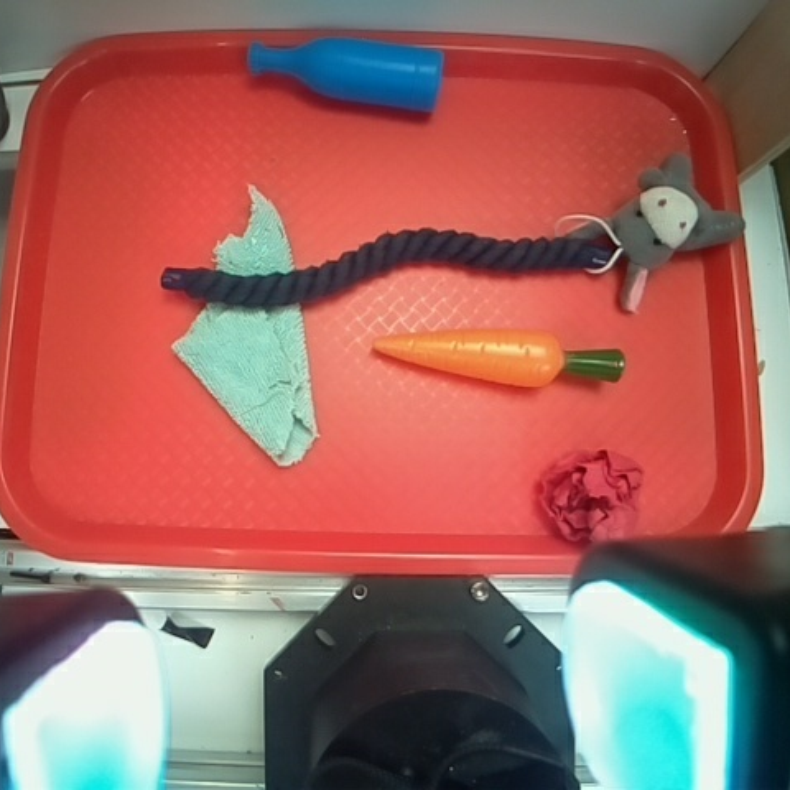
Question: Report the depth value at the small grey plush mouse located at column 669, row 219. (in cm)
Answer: 26.8

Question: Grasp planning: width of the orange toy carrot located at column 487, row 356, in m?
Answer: 0.028

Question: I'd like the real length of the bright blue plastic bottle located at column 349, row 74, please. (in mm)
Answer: 109

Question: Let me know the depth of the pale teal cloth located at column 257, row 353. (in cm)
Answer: 28.7

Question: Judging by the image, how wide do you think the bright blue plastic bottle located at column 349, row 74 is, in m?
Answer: 0.032

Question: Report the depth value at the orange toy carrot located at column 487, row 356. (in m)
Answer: 0.276

